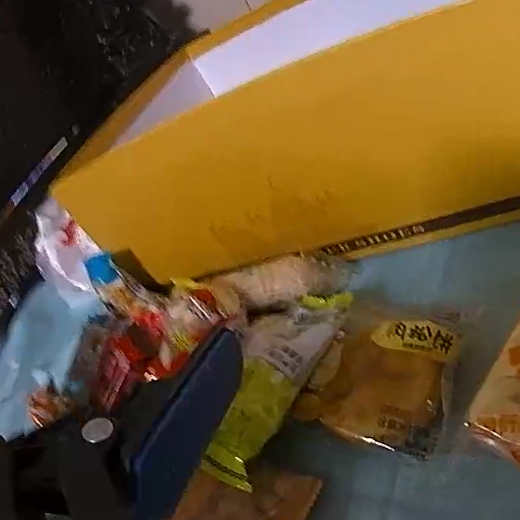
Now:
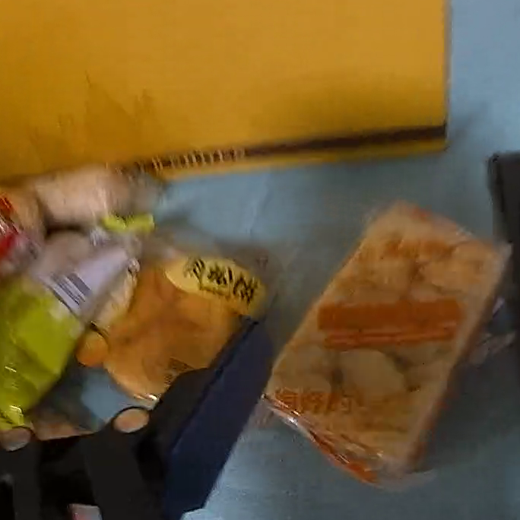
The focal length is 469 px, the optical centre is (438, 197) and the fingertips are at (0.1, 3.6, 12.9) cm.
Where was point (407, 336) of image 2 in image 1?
out of view
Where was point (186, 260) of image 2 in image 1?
[388, 324]
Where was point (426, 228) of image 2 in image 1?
out of view
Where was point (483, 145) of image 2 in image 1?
out of view
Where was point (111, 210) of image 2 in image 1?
[309, 292]
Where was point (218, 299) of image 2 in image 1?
[420, 352]
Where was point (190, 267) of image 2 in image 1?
[392, 330]
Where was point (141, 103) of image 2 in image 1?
[322, 197]
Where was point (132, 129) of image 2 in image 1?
[317, 219]
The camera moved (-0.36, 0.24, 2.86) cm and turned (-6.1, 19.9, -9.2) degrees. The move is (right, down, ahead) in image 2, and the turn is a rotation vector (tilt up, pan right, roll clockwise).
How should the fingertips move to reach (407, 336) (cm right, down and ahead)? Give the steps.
In image 1: out of view, so can't triangulate
Depth ≈ 12.4 cm
Right of the camera = (x - centre x) × depth / focal length = (407 - 438) × 12.4 / 469 = -0.8 cm
Down from the camera = (y - centre y) × depth / focal length = (336 - 197) × 12.4 / 469 = 3.7 cm
From the fingertips = (right, down, depth) - fingertips = (-0.8, 3.7, 12.4) - (0.1, 3.6, 12.9) = (-0.9, 0.1, -0.5) cm
Between the fingers? yes
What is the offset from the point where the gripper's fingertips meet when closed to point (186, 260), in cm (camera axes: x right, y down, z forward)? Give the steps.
In image 1: (388, 324)
Lens distortion: too large to triangulate
Depth ≈ 14.1 cm
Right of the camera ≈ -8.5 cm
Down from the camera ≈ 2.1 cm
From the fingertips = (right, down, depth) - fingertips = (-8.5, 2.1, 14.1) - (0.1, 3.6, 12.9) = (-8.6, -1.5, 1.2) cm
Between the fingers? no
